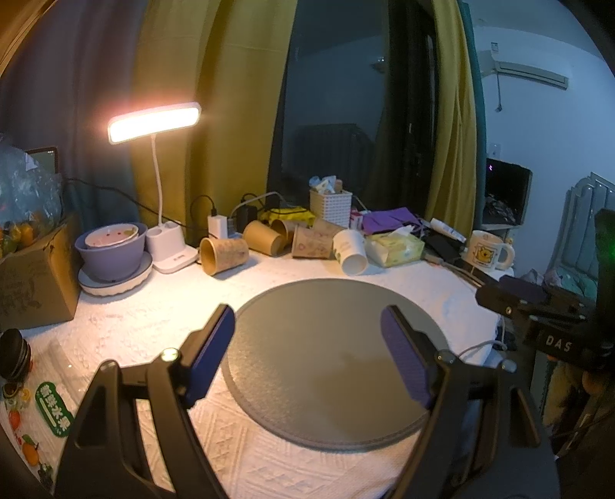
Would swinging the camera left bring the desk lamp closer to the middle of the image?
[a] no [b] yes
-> [b] yes
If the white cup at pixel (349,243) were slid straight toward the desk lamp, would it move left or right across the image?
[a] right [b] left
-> [b] left
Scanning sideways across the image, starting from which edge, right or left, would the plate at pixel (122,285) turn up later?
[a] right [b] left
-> [a] right
